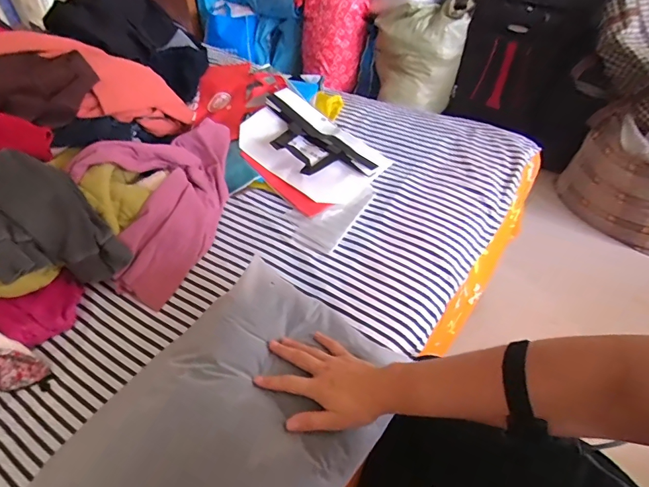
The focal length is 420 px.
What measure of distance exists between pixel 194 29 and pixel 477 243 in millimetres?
2074

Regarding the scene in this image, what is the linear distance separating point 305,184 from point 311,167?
0.043 meters

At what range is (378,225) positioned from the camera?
909 millimetres

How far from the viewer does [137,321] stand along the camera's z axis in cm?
76.3

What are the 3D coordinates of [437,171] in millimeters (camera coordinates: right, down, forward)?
(263, -170, 1014)

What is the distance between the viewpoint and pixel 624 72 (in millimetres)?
1382

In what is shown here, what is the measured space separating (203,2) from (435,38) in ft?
4.078

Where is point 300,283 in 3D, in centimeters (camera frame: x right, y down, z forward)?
(-4.7, 7.7, 81.2)

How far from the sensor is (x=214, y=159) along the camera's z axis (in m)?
0.985

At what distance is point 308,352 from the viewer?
1.920ft

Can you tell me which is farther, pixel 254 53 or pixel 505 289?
pixel 254 53

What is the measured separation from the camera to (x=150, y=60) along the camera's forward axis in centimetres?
109.2

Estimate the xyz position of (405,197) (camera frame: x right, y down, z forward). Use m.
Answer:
(0.180, -0.103, 0.963)

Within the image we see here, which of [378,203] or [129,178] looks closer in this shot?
[129,178]

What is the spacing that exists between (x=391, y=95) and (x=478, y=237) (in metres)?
1.161

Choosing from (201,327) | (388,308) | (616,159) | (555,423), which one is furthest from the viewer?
(616,159)

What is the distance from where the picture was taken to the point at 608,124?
141.0 cm

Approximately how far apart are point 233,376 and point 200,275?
325mm

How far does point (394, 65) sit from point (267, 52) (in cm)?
71.4

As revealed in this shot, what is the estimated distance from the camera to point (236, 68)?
3.994ft

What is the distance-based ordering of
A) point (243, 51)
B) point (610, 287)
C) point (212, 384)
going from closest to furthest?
point (212, 384) < point (610, 287) < point (243, 51)

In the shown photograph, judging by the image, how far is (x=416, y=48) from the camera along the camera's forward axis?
5.590 ft
